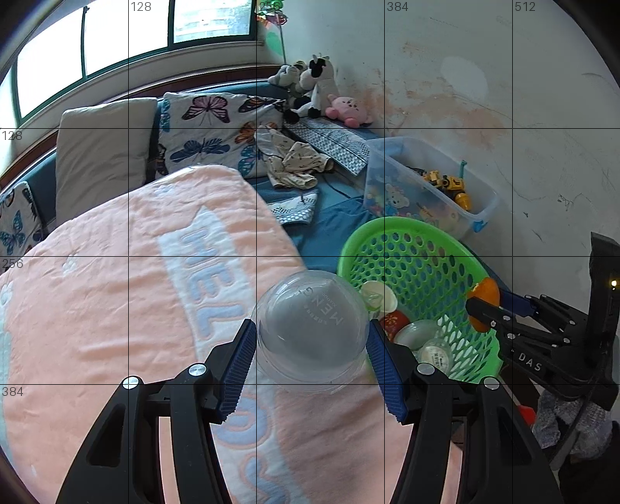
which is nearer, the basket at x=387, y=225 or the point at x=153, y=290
That's the point at x=153, y=290.
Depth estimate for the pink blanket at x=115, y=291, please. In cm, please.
It's 22.1 centimetres away.
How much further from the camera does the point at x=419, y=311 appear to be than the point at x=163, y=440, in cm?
Something like 28.3 centimetres.
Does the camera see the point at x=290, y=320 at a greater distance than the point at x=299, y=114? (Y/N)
N.
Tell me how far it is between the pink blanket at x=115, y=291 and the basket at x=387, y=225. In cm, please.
Approximately 37.3 centimetres.
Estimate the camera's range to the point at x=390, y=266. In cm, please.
Somewhere near 39.2 centimetres.
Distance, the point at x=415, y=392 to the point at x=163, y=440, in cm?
~21.2 centimetres
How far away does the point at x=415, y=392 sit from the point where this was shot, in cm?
The depth is 6.5 centimetres.
